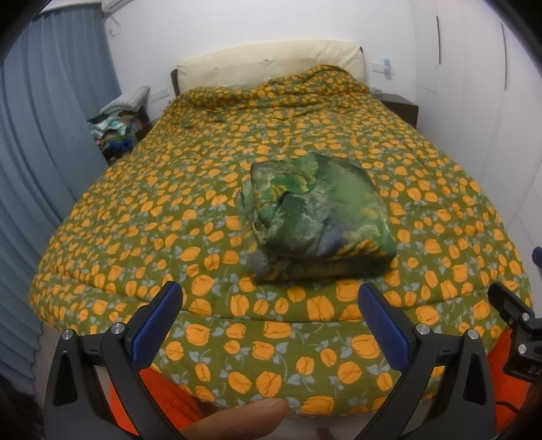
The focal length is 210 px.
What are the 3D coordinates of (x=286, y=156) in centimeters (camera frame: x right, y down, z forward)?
(6.2, -24.6, 71.6)

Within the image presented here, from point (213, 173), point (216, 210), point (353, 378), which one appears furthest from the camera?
point (213, 173)

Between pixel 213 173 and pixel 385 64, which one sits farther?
pixel 385 64

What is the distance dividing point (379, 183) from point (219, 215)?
0.464 metres

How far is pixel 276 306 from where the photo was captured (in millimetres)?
339

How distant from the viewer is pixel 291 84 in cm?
122.3

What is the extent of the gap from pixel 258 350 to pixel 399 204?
475 millimetres

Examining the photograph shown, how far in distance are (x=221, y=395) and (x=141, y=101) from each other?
2454 mm

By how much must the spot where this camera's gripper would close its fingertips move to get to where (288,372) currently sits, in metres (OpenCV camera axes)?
(0.028, 0.180, 0.118)

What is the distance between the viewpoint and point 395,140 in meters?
0.722

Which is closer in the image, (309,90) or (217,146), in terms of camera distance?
(217,146)

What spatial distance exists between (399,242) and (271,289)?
0.292 meters

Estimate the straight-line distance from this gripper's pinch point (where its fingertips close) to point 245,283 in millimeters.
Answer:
264

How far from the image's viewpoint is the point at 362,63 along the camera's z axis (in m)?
1.224

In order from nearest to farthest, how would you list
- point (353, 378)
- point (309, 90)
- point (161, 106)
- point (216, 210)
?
point (353, 378) → point (216, 210) → point (309, 90) → point (161, 106)

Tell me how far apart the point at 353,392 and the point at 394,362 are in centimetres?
24.4

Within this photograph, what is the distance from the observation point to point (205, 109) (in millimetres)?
1339

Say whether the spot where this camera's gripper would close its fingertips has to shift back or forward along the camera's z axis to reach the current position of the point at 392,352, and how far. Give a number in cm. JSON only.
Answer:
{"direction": "back", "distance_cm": 6.6}

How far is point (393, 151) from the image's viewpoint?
2.160 feet

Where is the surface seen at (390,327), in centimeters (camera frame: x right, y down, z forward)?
(5.2, 4.4, 7.1)

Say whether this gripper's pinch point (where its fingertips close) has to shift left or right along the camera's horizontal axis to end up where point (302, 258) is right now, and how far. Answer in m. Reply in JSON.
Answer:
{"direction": "right", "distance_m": 0.050}

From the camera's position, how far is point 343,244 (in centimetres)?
29.7

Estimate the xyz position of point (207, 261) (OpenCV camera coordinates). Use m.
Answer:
(-0.133, 0.078, 0.429)

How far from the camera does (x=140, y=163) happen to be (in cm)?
95.1

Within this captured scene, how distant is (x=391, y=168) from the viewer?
0.586 metres

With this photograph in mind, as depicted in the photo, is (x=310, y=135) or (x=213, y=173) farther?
(x=310, y=135)

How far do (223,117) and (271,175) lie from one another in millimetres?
1046
